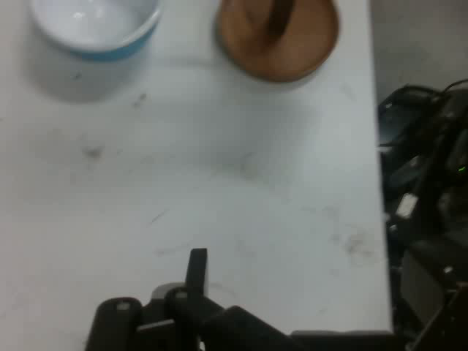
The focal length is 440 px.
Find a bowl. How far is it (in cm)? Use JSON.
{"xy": [95, 28], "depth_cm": 54.3}
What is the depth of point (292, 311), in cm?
47.2
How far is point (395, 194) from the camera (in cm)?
94.0
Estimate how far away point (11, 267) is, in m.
0.468
